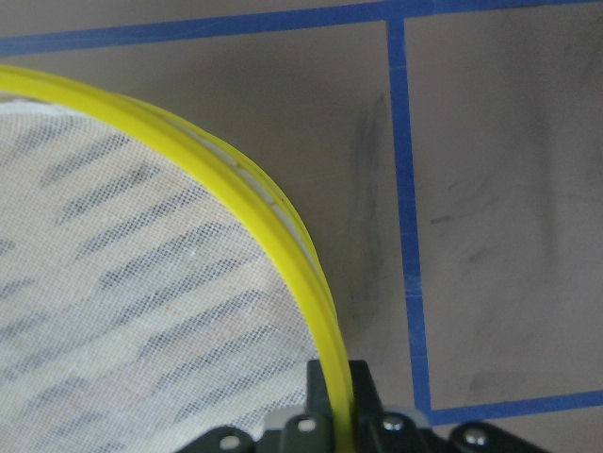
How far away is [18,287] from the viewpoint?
15.6 centimetres

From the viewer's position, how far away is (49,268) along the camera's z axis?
0.156 metres

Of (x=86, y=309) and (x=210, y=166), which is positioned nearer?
(x=210, y=166)

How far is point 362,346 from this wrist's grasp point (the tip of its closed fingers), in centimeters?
10.1

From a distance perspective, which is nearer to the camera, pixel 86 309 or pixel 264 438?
pixel 264 438

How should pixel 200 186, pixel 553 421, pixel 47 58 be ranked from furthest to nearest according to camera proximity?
pixel 553 421 > pixel 47 58 > pixel 200 186

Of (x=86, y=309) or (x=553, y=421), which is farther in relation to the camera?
(x=553, y=421)

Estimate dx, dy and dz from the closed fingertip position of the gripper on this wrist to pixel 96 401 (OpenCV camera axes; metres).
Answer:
(-0.090, 0.006, 0.003)

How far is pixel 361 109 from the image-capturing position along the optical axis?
0.798 ft

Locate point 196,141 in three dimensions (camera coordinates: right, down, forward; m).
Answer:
(-0.031, -0.023, 0.121)

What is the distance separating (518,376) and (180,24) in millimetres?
282

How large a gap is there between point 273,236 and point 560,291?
0.214m

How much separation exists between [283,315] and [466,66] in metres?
0.178

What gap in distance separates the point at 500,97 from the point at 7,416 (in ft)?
0.905

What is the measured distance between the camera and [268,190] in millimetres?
140

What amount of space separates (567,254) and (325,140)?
158 millimetres

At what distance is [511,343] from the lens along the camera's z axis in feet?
0.854

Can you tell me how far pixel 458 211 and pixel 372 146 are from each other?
0.205 feet

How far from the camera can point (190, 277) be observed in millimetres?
158

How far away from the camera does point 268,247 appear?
12.1 centimetres

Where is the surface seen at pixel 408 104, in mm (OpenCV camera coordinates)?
(57, -67, 244)

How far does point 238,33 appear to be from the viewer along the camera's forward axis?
23.7 centimetres

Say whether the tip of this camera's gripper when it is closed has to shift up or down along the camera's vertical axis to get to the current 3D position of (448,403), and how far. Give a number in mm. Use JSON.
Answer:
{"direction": "down", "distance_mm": 48}

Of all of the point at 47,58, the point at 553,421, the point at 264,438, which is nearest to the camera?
the point at 264,438

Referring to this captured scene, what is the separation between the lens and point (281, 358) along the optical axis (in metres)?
0.158

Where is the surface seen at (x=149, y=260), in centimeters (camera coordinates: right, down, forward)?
(-5.7, 1.3, 15.6)

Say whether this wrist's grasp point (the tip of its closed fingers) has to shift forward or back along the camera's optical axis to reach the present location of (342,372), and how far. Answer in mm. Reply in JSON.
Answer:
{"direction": "back", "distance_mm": 34}
